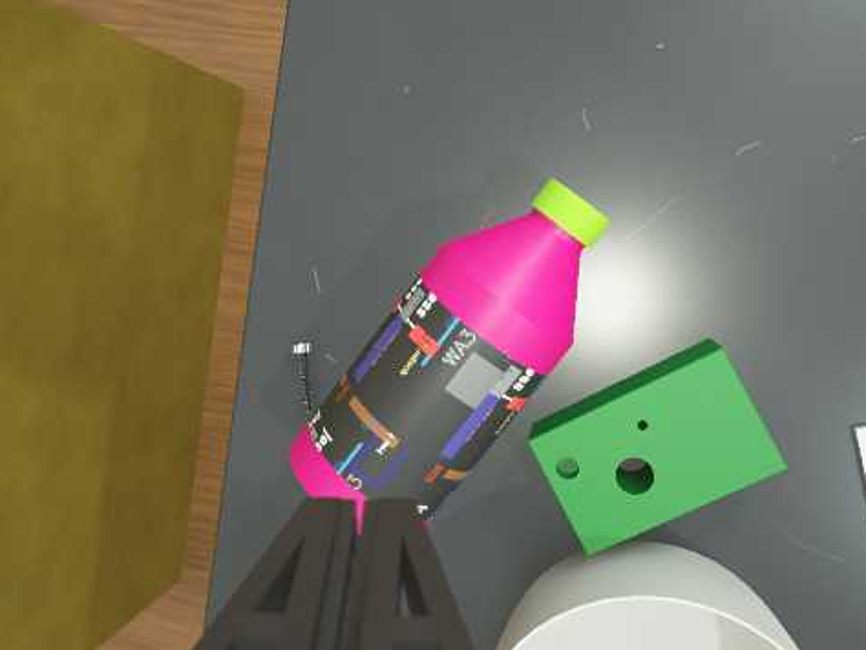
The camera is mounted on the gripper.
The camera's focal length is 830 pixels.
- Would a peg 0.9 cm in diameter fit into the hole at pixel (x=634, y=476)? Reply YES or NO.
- YES
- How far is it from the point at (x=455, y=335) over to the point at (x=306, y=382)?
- 10.6 cm
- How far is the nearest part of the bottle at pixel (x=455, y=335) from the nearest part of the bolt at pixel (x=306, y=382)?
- 1.5 cm
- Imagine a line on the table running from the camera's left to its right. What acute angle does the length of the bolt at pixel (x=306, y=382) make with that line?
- 85°
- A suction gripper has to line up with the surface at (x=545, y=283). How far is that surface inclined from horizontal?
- 41°
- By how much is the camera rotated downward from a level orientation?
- 78°
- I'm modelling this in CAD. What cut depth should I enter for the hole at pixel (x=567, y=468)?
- 0.9 cm
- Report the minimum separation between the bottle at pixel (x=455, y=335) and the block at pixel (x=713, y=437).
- 1.0 cm
